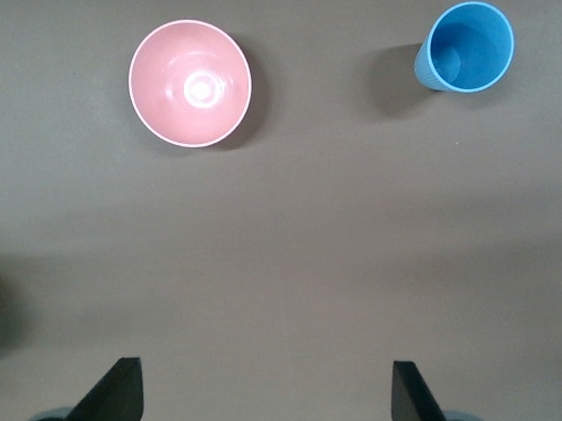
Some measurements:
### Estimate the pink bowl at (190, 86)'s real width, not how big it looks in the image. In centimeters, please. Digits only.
13.5

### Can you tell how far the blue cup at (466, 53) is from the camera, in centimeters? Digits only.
48.5

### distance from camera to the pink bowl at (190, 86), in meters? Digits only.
0.505

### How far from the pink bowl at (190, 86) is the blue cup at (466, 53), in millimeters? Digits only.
323

